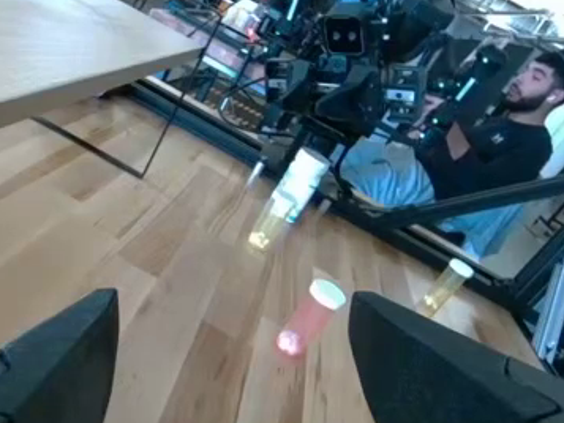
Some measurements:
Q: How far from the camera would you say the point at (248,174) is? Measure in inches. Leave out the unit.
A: 27.7
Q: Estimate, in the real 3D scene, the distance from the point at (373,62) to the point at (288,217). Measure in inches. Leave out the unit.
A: 7.8
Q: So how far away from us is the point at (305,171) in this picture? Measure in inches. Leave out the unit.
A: 24.1
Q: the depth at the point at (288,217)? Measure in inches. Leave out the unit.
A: 24.8
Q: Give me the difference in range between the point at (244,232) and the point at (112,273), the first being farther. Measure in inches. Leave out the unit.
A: 6.9
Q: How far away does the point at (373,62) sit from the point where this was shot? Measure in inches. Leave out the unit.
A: 22.8
